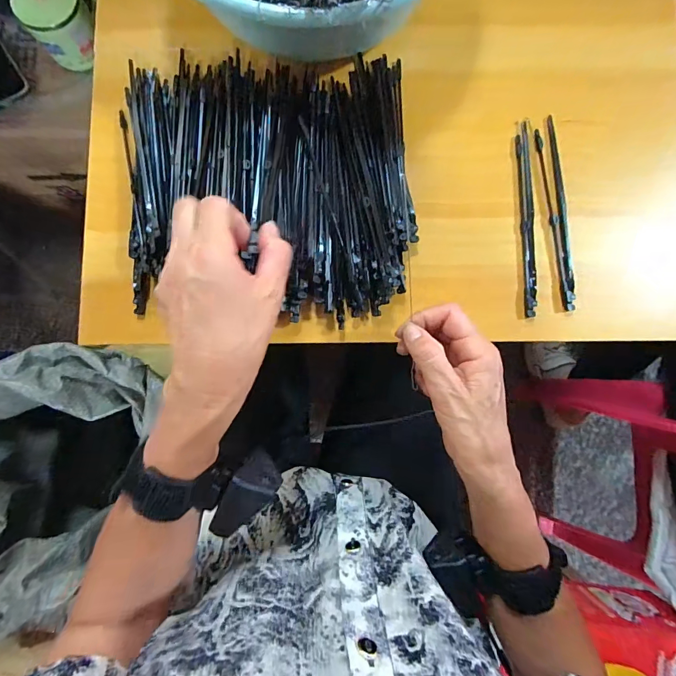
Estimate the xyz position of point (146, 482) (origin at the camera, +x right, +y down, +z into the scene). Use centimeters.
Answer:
(-12.1, 9.0, 23.7)

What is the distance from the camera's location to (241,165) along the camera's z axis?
0.31 metres

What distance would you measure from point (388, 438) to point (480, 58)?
16.29 inches

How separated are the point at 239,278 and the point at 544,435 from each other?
85.1cm

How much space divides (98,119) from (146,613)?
17.27 inches

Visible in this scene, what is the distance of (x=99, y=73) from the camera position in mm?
356

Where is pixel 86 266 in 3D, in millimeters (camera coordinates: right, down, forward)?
(-242, -70, 352)

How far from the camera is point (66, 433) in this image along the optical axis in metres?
0.62

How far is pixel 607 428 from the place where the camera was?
2.812 ft

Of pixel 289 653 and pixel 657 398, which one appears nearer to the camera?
pixel 289 653

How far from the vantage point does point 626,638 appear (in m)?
0.48

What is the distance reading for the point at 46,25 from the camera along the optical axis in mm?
450

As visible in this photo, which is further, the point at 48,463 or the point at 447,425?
the point at 48,463

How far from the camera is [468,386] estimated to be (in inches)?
10.19

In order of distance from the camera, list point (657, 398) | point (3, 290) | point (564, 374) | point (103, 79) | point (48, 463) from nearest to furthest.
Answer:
point (103, 79) → point (657, 398) → point (48, 463) → point (564, 374) → point (3, 290)

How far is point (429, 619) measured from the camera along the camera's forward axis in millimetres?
227

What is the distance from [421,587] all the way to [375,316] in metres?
0.21

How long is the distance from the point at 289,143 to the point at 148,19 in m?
0.22

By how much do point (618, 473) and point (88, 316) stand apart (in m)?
1.05

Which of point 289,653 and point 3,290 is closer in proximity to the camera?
point 289,653

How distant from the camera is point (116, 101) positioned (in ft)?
1.16

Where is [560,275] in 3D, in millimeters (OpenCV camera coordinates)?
(209, -60, 345)

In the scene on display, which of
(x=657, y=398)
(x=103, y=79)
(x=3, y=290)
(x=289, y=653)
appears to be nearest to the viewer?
(x=289, y=653)
